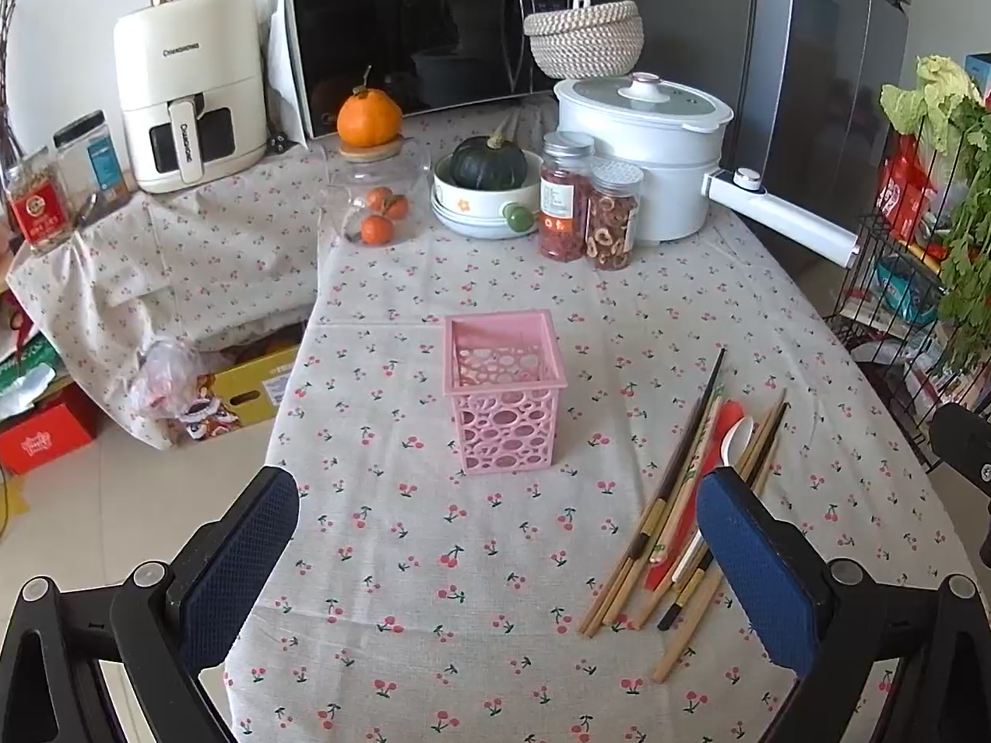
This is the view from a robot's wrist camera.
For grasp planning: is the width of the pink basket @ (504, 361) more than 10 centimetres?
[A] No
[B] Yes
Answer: [A] No
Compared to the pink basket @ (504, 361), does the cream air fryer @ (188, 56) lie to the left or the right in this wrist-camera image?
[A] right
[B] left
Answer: [B] left
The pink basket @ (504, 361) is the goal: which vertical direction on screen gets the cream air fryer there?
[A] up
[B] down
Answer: [B] down
